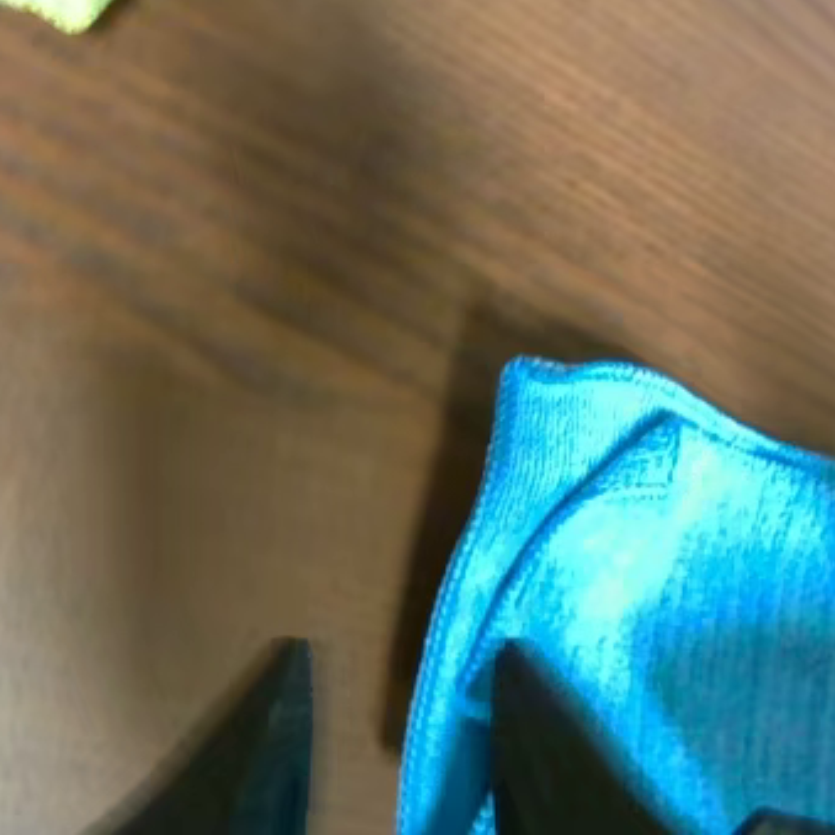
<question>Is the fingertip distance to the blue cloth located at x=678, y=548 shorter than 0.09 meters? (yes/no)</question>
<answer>no</answer>
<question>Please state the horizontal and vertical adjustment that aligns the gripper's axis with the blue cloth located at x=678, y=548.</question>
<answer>right: 0.082 meters, then down: 0.067 meters</answer>
